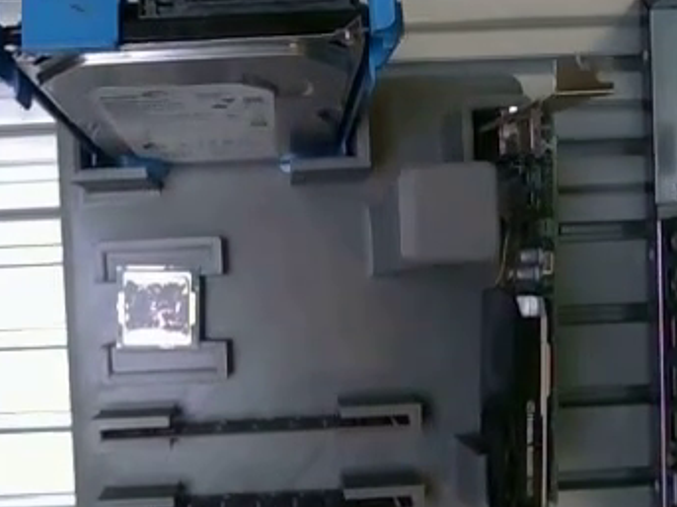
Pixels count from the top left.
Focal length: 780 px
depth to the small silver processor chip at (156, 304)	343 millimetres.
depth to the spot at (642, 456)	377 millimetres.
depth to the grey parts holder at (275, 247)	360 millimetres.
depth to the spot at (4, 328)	355 millimetres.
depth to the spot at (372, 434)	358 millimetres.
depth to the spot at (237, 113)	276 millimetres.
